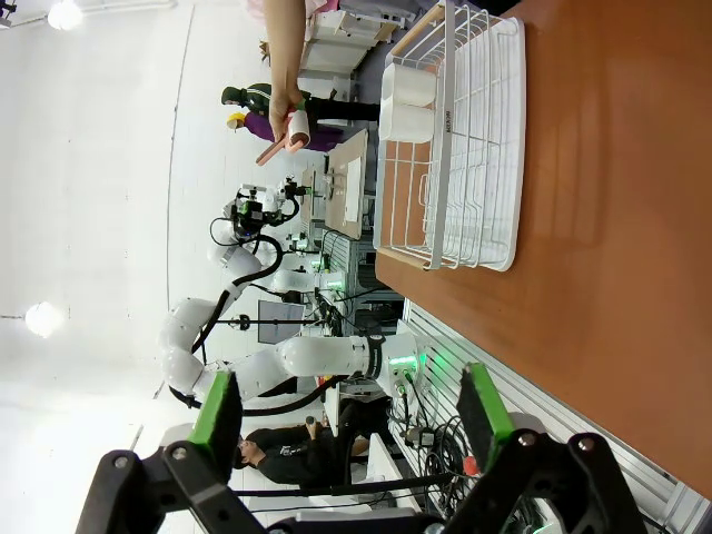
**Estimate the distance from the camera to the spot at 575,40. Report lengths in centimeters. Return JSON.**
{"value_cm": 43.6}

**How far back from the lens is the spot at 347,33, in centimeters? Return JSON.**
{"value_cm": 296.3}

**Distance of the spot at 386,422 relative to the spot at 457,461, in centimeters? Return JSON.**
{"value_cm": 71.0}

**Is the spot at 575,209 located more distant from the camera compared to the spot at 209,90? Return JSON.**
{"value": false}

